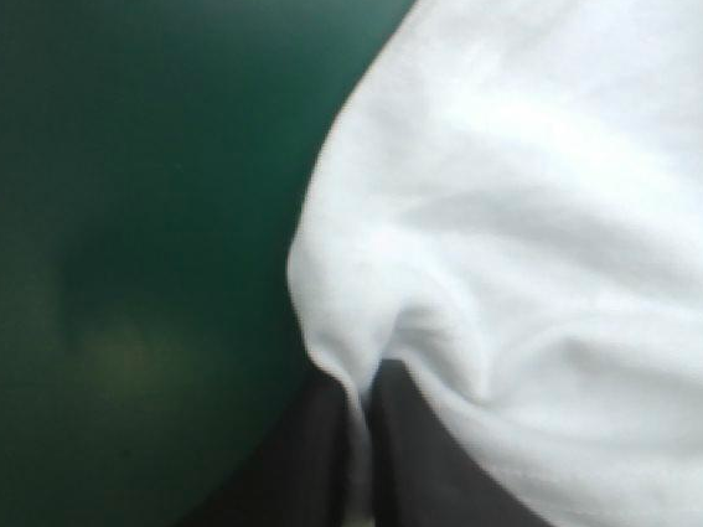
- the spot at pixel (x=481, y=354) compared to the spot at pixel (x=164, y=15), nearer: spot at pixel (x=164, y=15)
- distance from camera to the spot at pixel (x=34, y=45) (millimetres): 91
- measured distance the spot at pixel (x=34, y=45) to the spot at pixel (x=123, y=518) (millimetres): 86
- point-to-point distance the spot at pixel (x=201, y=182)–the spot at pixel (x=164, y=15) (millimetres): 26
- the spot at pixel (x=570, y=437) camera distance (millimetres): 121
- range to the spot at pixel (x=232, y=293) (millimetres): 106
- estimated depth of the spot at pixel (x=123, y=518) (millimetres): 120
- est. distance the spot at pixel (x=570, y=437) to the spot at pixel (x=481, y=354) (millimetres): 26
